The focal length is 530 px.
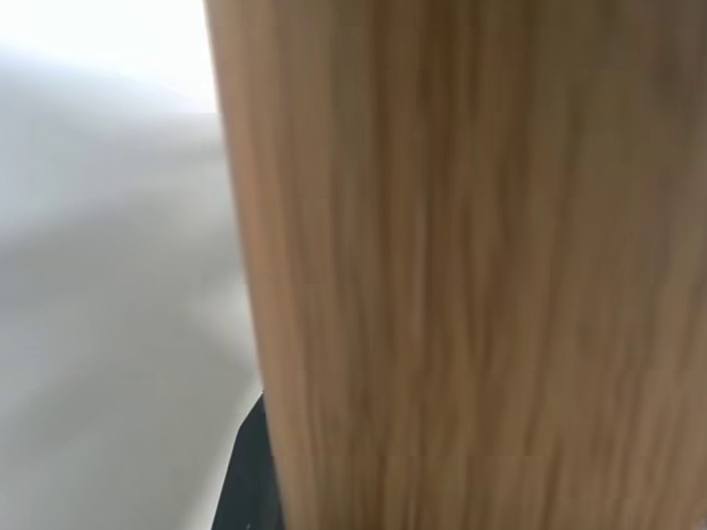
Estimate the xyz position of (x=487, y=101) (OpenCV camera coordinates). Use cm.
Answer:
(1.2, -1.4, 4.5)

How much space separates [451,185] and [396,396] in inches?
0.98

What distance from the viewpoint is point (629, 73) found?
0.141ft

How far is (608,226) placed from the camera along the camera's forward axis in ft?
0.156

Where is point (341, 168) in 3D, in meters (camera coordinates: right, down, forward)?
(-0.001, -0.009, 0.050)

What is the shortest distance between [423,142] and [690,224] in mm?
26

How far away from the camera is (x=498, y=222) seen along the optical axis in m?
0.049

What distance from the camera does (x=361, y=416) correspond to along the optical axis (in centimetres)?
6.2

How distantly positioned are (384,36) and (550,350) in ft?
0.114

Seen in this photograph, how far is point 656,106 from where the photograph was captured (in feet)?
0.143

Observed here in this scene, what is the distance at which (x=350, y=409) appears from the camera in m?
0.062

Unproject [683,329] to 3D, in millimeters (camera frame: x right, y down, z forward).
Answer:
(33, 6, 51)

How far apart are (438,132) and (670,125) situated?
2.0 centimetres

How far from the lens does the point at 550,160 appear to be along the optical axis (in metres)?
0.046

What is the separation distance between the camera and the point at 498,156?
47 mm

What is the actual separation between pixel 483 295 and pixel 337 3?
0.030 metres

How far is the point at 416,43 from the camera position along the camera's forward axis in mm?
45
